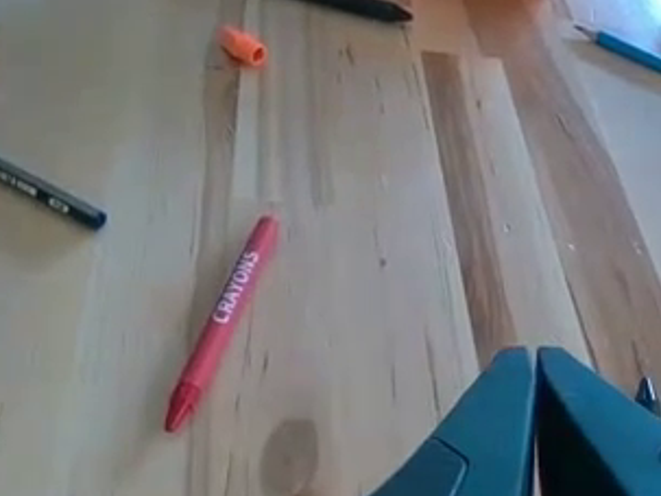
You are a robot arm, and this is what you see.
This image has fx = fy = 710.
closest to lens, the spot at pixel (354, 464) or the spot at pixel (622, 429) ... spot at pixel (622, 429)
distance camera to the spot at pixel (391, 112) (centimetres) ... 32.6
depth to the spot at pixel (282, 219) (centimetres) ... 27.8
d_depth(the spot at pixel (326, 29), the spot at pixel (317, 348)) (centimetres) ... 11.9
distance between the spot at pixel (391, 112) and the spot at pixel (317, 348) (centimetres) ... 13.1
depth reading for the spot at pixel (334, 223) (centimetres) ... 27.9
